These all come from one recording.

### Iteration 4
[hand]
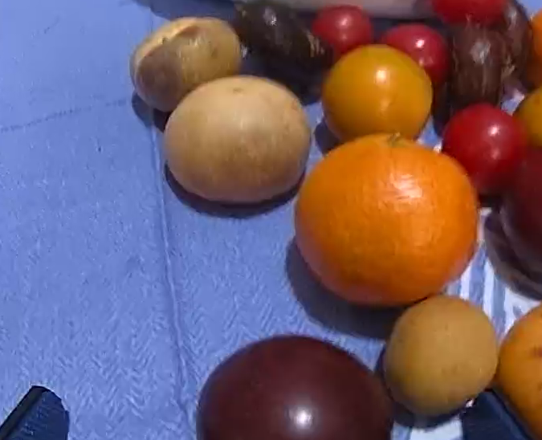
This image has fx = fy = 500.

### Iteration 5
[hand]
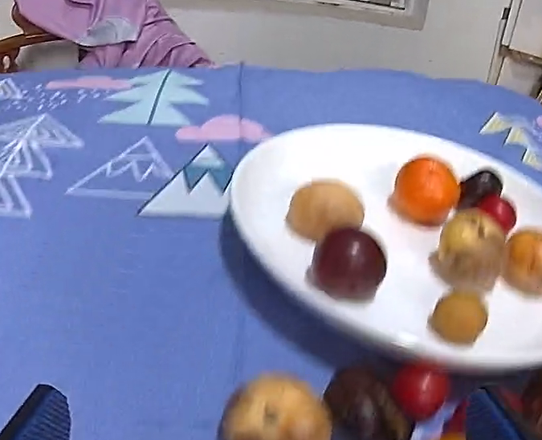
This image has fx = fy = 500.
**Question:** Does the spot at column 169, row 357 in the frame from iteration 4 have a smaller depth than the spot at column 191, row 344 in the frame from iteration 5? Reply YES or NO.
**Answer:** YES

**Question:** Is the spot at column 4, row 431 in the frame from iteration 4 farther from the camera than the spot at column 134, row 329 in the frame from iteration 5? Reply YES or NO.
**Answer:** NO

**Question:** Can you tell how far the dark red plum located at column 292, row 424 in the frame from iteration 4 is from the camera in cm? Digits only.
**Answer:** 8.0

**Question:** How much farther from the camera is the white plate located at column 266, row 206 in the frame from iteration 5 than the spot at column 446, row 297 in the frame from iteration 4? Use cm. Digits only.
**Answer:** 20.7

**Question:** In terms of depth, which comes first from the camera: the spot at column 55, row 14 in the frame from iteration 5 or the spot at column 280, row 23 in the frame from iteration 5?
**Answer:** spot at column 55, row 14 in the frame from iteration 5

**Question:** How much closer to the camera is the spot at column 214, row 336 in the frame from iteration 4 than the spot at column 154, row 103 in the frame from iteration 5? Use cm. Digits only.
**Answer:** 35.1

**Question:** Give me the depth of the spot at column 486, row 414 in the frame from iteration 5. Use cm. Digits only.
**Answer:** 9.7

